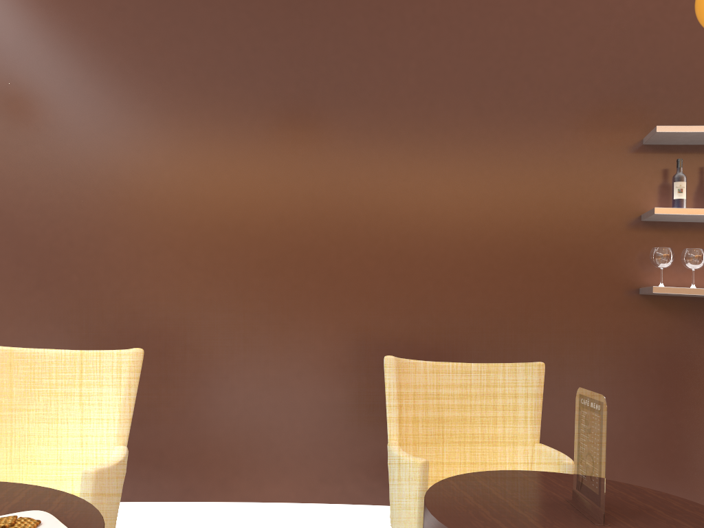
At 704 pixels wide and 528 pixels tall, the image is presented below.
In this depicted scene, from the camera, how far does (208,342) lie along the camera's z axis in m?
3.40

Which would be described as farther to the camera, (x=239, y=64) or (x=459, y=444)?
(x=239, y=64)

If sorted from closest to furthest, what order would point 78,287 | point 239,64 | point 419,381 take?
1. point 419,381
2. point 78,287
3. point 239,64

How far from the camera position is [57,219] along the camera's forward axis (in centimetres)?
327

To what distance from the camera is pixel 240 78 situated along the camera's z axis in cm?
351

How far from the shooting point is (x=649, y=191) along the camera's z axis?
350 centimetres

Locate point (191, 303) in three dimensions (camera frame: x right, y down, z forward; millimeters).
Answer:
(-893, 220, 3392)

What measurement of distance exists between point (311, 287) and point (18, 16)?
7.09 feet

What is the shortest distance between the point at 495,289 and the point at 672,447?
50.8 inches

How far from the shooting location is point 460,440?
2.73m

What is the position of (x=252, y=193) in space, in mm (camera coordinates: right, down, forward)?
(-568, -403, 3484)

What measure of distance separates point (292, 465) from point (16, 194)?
209cm

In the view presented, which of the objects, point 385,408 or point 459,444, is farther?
point 385,408

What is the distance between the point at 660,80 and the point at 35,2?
139 inches

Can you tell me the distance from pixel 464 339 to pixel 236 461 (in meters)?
1.46

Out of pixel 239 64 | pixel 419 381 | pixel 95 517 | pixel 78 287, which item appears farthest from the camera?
pixel 239 64

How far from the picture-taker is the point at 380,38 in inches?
143

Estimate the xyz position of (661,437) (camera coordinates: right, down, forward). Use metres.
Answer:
(1.72, 0.96, 3.39)

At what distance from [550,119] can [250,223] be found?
6.10ft

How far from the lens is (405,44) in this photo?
364 cm

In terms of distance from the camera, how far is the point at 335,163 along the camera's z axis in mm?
3556

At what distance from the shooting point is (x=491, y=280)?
3550 millimetres

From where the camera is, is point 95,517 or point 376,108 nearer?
point 95,517
